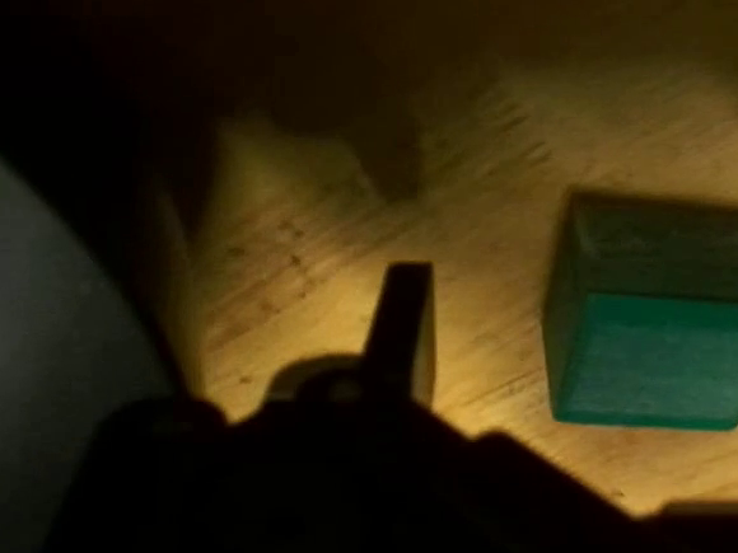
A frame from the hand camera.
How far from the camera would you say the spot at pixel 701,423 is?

It's 17.7 centimetres away.

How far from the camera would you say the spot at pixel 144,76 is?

It's 16.6 centimetres away.

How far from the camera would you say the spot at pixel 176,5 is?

It's 15.7 centimetres away.

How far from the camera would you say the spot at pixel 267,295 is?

It's 19.9 centimetres away.

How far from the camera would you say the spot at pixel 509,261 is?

It's 18.8 centimetres away.

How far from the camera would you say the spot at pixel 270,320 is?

It's 20.4 centimetres away.

